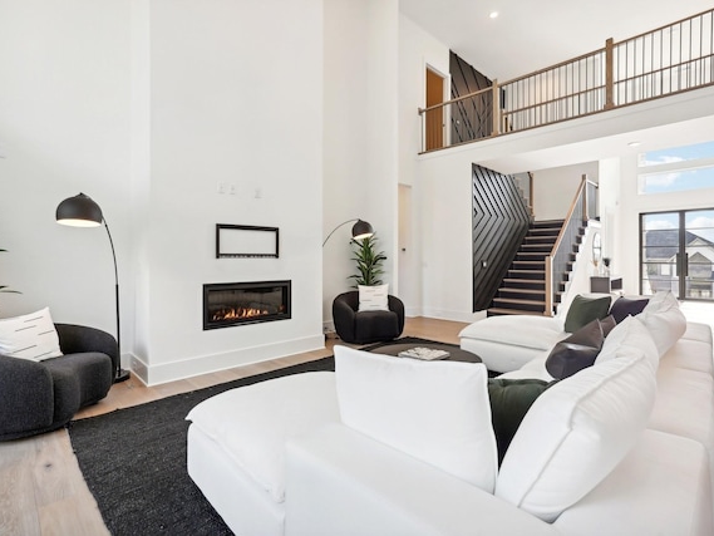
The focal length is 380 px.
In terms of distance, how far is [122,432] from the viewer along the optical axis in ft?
8.14

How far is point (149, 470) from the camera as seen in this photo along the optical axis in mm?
2037

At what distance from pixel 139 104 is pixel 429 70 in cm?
618

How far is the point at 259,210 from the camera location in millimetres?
4135

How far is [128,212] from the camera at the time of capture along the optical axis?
384 centimetres

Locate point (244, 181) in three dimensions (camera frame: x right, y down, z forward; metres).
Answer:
(-1.19, -0.91, 4.00)

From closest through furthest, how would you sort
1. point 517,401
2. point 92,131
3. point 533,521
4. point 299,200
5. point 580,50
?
point 533,521 → point 517,401 → point 92,131 → point 299,200 → point 580,50

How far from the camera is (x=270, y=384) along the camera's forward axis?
1.95 metres

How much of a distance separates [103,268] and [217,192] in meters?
1.33

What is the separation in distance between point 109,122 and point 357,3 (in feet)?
14.6

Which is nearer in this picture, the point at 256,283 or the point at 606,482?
the point at 606,482

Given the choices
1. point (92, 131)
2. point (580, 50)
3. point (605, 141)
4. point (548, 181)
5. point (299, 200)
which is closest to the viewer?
point (92, 131)

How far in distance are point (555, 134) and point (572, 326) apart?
3.43 metres

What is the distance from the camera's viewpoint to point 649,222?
10.7 metres

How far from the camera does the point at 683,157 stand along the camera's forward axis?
1004 cm

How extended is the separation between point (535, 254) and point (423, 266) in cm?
241

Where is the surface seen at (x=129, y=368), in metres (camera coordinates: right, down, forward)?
(-2.29, 1.01, 3.83)

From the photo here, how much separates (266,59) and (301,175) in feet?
4.18

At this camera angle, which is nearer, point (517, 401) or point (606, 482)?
point (606, 482)

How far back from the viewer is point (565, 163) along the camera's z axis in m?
6.62

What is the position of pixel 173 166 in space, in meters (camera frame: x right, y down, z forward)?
(-1.69, -0.94, 3.51)

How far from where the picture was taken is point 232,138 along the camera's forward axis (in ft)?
12.8

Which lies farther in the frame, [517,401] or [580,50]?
[580,50]
